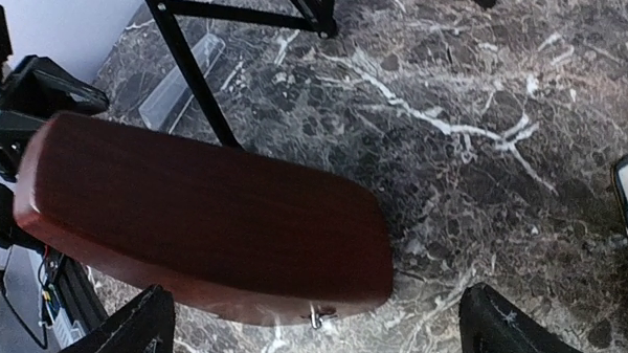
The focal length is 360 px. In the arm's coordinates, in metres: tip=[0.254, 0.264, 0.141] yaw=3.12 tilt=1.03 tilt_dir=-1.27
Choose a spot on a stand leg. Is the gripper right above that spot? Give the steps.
Stand leg: at (194, 73)
Where the gripper would land: (420, 303)
Error right in the picture ≈ -0.119 m
Error up in the picture ≈ 0.151 m
Picture right, in the arm's axes = (cos(yaw), sin(yaw)) = (cos(3.12), sin(3.12)) = (-1.000, 0.022)
Picture up, in the arm's axes = (-sin(yaw), cos(yaw)) = (-0.022, -1.000)
Move = error right * picture right + error up * picture up = -0.119 * (-1.000, 0.022) + 0.151 * (-0.022, -1.000) = (0.116, -0.154) m
Target = tip + move = (0.254, 0.264) + (0.116, -0.154) = (0.370, 0.110) m
Distance to move = sqrt(0.116^2 + (-0.154)^2) = 0.193 m
Lined up (within 0.02 m)? 0.193 >= 0.02, so no
